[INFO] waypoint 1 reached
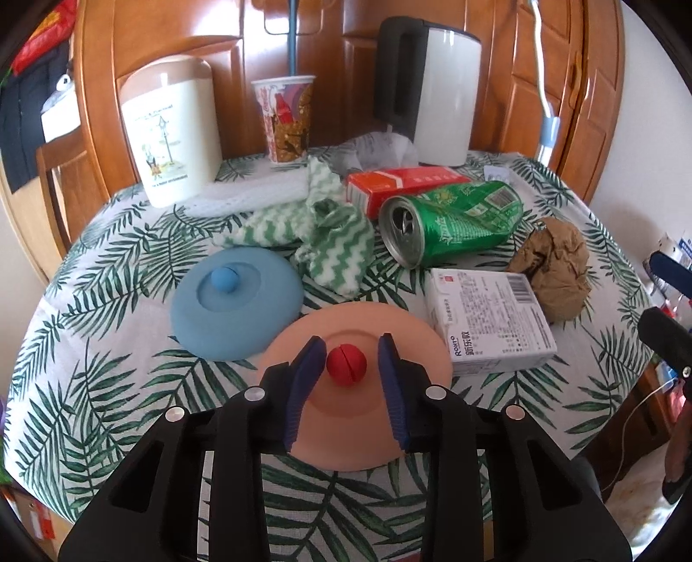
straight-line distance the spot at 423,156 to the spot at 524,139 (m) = 0.417
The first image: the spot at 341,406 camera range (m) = 0.109
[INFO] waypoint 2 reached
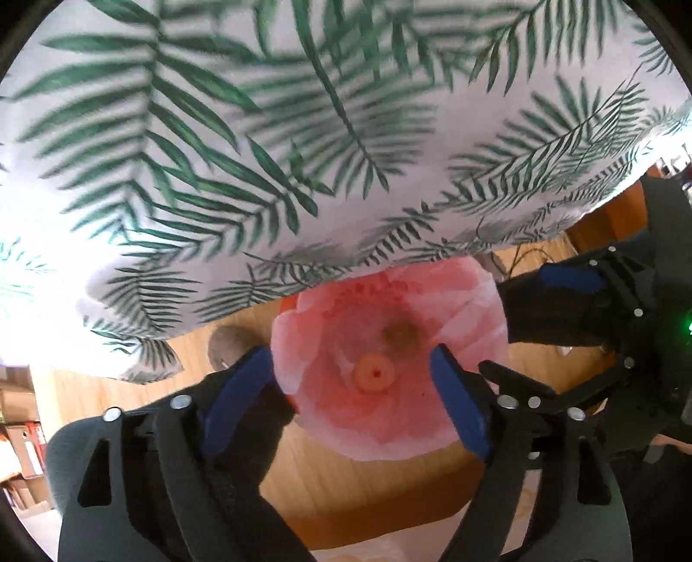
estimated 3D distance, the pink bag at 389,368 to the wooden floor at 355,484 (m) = 0.333
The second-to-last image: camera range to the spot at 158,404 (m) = 0.116
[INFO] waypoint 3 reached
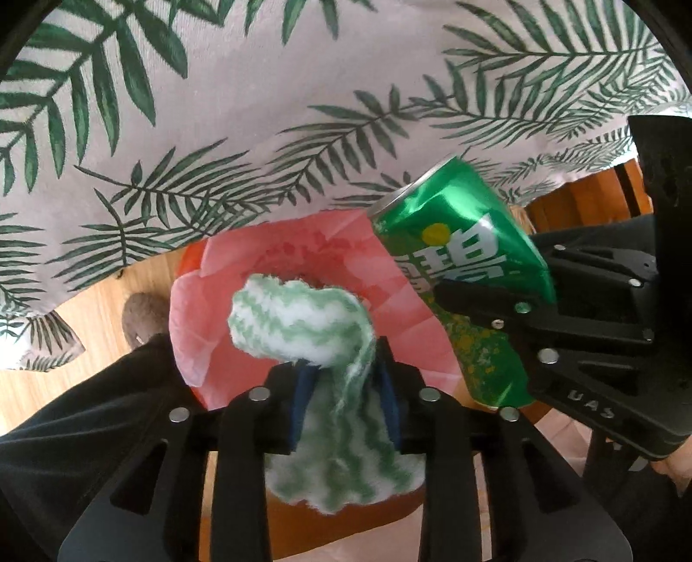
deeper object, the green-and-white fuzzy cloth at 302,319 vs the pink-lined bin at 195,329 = pink-lined bin
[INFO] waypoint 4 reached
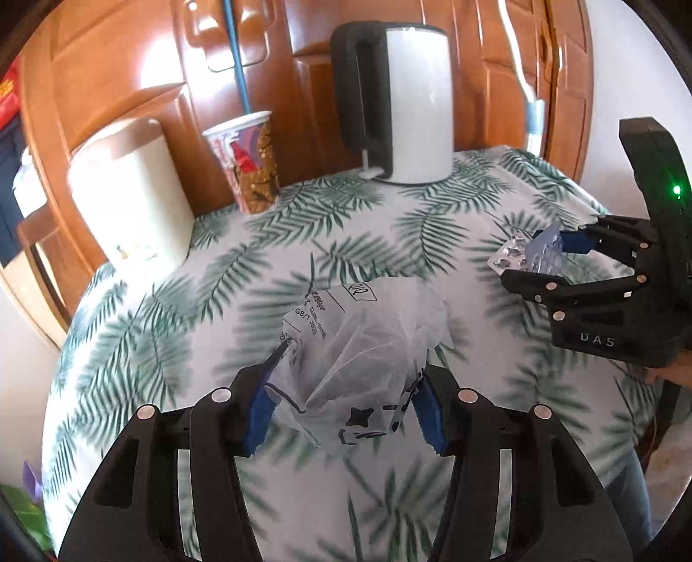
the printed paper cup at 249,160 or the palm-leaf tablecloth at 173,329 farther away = printed paper cup
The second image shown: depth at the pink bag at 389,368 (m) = 0.533
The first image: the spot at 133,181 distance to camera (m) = 0.356
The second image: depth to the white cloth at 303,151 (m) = 0.103
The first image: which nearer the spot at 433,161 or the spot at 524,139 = spot at 433,161
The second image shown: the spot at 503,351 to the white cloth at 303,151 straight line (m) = 0.364
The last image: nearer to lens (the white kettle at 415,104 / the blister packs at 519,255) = blister packs
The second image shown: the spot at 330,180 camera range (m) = 0.128
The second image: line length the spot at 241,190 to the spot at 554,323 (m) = 0.473
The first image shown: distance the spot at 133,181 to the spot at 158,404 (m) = 0.453
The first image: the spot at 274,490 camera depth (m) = 0.093
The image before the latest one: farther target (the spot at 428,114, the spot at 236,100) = spot at 428,114
